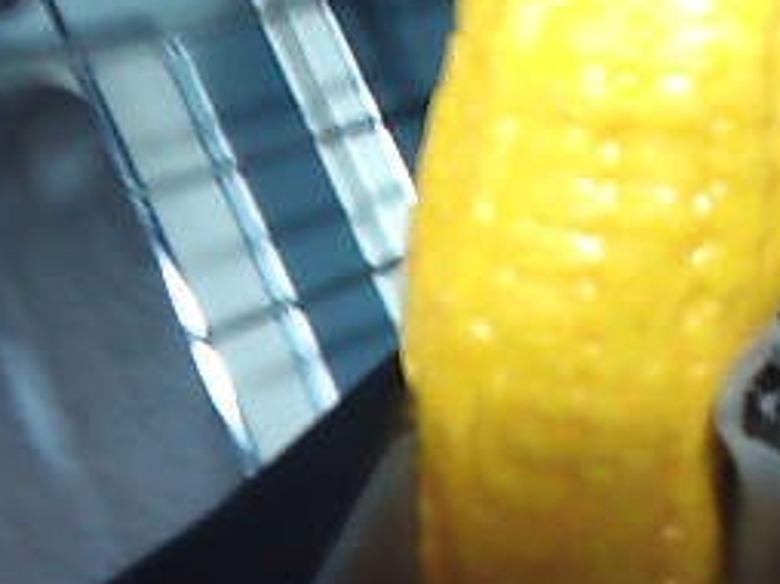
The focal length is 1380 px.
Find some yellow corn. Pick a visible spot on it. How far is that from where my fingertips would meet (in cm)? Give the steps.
Where the fingertips would meet: at (579, 391), depth: about 13.4 cm
Yellow corn: at (612, 182), depth: about 10.8 cm
Ahead = object depth - fingertip depth = 10.8 - 13.4 = -2.6 cm
Right of the fingertips: about 0.3 cm
Down from the fingertips: about -2.1 cm
Distance = sqrt(ahead^2 + right^2 + down^2) = sqrt((-2.6)^2 + 0.3^2 + (-2.1)^2) = 3.4 cm
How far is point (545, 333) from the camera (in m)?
0.109
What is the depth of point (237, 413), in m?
0.267
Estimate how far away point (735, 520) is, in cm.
12.0
